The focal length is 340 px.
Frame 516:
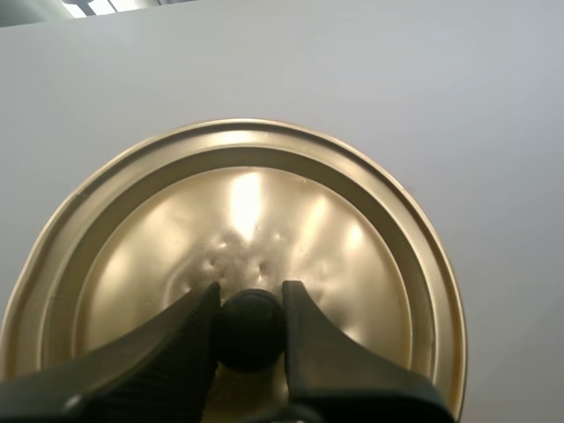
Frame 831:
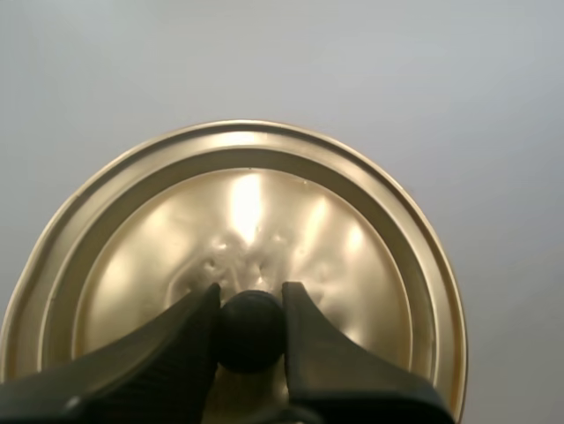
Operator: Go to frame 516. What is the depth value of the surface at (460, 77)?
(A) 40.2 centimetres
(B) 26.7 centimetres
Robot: A
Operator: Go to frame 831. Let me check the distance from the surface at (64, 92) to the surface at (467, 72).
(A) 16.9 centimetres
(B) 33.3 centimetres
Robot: B
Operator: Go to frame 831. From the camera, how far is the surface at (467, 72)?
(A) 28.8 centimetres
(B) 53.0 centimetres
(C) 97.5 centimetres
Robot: A
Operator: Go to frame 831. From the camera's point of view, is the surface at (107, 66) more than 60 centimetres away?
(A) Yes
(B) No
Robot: B
